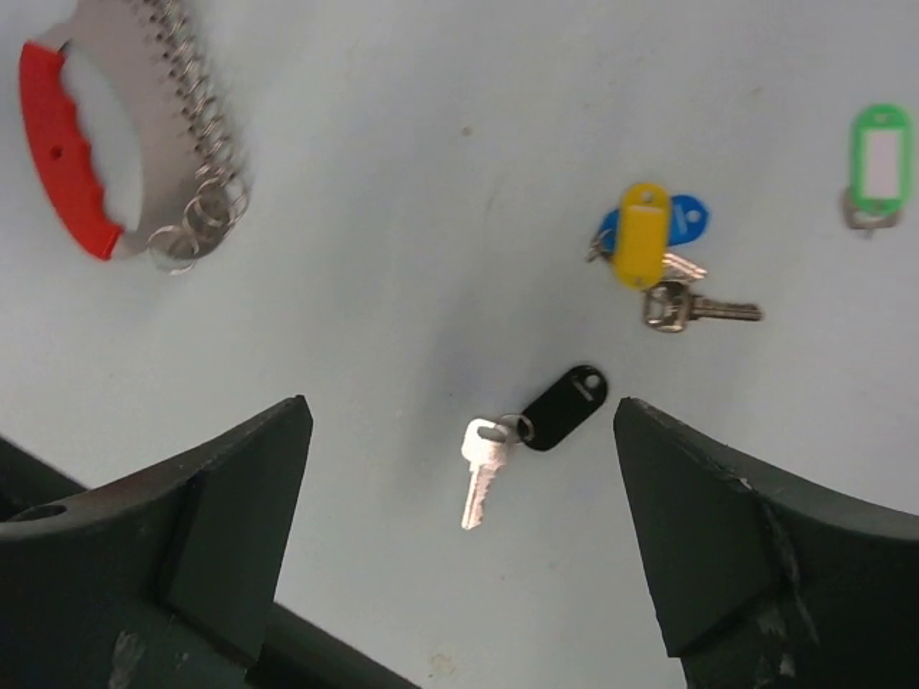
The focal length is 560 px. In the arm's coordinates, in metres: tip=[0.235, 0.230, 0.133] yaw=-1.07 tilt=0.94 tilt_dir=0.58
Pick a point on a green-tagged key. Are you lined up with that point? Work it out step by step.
Green-tagged key: at (882, 129)
Going straight down, the gripper lands at: (492, 395)
Gap right in the image: about 0.174 m
Gap up in the image: about 0.116 m
Image right, in the arm's axes = (cos(yaw), sin(yaw)) = (cos(-1.07), sin(-1.07)) = (0.480, -0.877)
Image up, in the arm's axes = (-sin(yaw), cos(yaw)) = (0.877, 0.480)
Move = gap right * image right + gap up * image up = 0.174 * (0.480, -0.877) + 0.116 * (0.877, 0.480) = (0.185, -0.097) m
Goal = tip + move = (0.235, 0.230) + (0.185, -0.097) = (0.420, 0.133) m
Length of the move = sqrt(0.185^2 + (-0.097)^2) = 0.209 m
Lined up (within 0.02 m)? 0.209 >= 0.02, so no
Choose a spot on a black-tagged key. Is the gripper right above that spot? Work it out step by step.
Black-tagged key: at (569, 402)
Going straight down, the gripper lands at: (492, 395)
Gap right in the image: about 0.036 m
Gap up in the image: about -0.004 m
Image right, in the arm's axes = (cos(yaw), sin(yaw)) = (cos(-1.07), sin(-1.07)) = (0.480, -0.877)
Image up, in the arm's axes = (-sin(yaw), cos(yaw)) = (0.877, 0.480)
Move = gap right * image right + gap up * image up = 0.036 * (0.480, -0.877) + (-0.004) * (0.877, 0.480) = (0.014, -0.033) m
Goal = tip + move = (0.235, 0.230) + (0.014, -0.033) = (0.249, 0.197) m
Length of the move = sqrt(0.014^2 + (-0.033)^2) = 0.036 m
Lined up (within 0.02 m)? 0.036 >= 0.02, so no
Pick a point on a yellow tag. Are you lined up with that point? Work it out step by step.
Yellow tag: at (642, 221)
Going straight down, the gripper lands at: (492, 395)
Gap right in the image: about 0.070 m
Gap up in the image: about 0.077 m
Image right, in the arm's axes = (cos(yaw), sin(yaw)) = (cos(-1.07), sin(-1.07)) = (0.480, -0.877)
Image up, in the arm's axes = (-sin(yaw), cos(yaw)) = (0.877, 0.480)
Move = gap right * image right + gap up * image up = 0.070 * (0.480, -0.877) + 0.077 * (0.877, 0.480) = (0.101, -0.024) m
Goal = tip + move = (0.235, 0.230) + (0.101, -0.024) = (0.336, 0.206) m
Length of the move = sqrt(0.101^2 + (-0.024)^2) = 0.104 m
Lined up (within 0.02 m)? 0.104 >= 0.02, so no
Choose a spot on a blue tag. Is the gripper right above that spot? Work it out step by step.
Blue tag: at (691, 214)
Going straight down, the gripper lands at: (492, 395)
Gap right in the image: about 0.093 m
Gap up in the image: about 0.082 m
Image right, in the arm's axes = (cos(yaw), sin(yaw)) = (cos(-1.07), sin(-1.07)) = (0.480, -0.877)
Image up, in the arm's axes = (-sin(yaw), cos(yaw)) = (0.877, 0.480)
Move = gap right * image right + gap up * image up = 0.093 * (0.480, -0.877) + 0.082 * (0.877, 0.480) = (0.117, -0.042) m
Goal = tip + move = (0.235, 0.230) + (0.117, -0.042) = (0.352, 0.188) m
Length of the move = sqrt(0.117^2 + (-0.042)^2) = 0.124 m
Lined up (within 0.02 m)? 0.124 >= 0.02, so no
